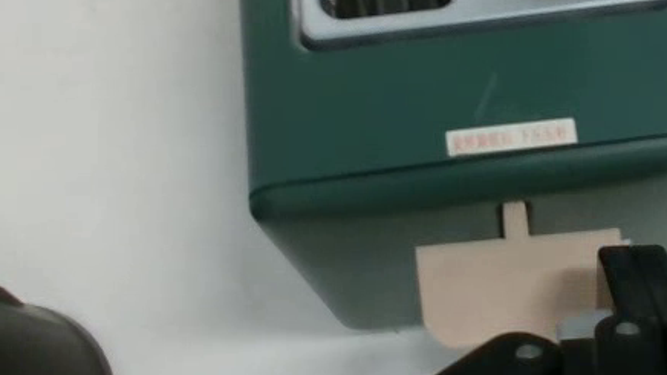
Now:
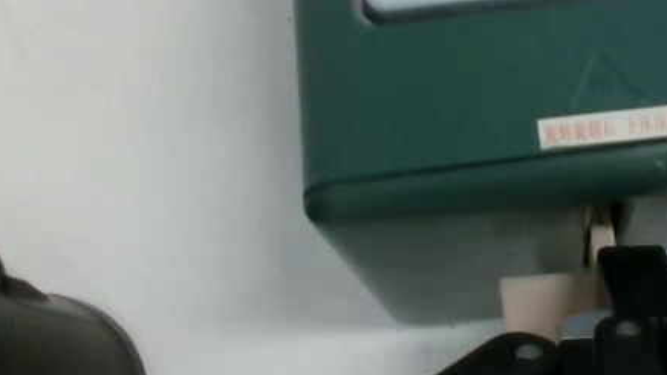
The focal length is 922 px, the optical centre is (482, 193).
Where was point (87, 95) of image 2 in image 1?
[59, 122]
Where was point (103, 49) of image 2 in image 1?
[74, 79]
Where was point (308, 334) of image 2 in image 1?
[263, 339]
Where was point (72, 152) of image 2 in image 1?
[44, 174]
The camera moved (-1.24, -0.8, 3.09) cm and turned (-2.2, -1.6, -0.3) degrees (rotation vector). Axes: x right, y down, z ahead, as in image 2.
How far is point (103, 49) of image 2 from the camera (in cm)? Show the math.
Match in image 1: (74, 79)
Lens distortion: small
Corrected for the turn = (74, 79) rotated by (2.2, 1.6, 0.3) degrees = (103, 42)
Disparity in y = 42 - 49 = -7 px, too small to triangulate
Estimated depth ~ 36.1 cm
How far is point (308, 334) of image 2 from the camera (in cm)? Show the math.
Match in image 1: (263, 339)
Lens distortion: small
Corrected for the turn = (263, 339) rotated by (2.2, 1.6, 0.3) degrees = (290, 301)
Disparity in y = 301 - 334 = -33 px
Pixels from centre = 301 - 193 = 108 px
Depth = (focal length * move down - pixels from centre * move ahead) / disparity = (922 * (-0.8) - 108 * 3.09) / (-33) = (-737.6 - 333.72) / (-33) = -1071.32 / (-33) = 32.5 cm
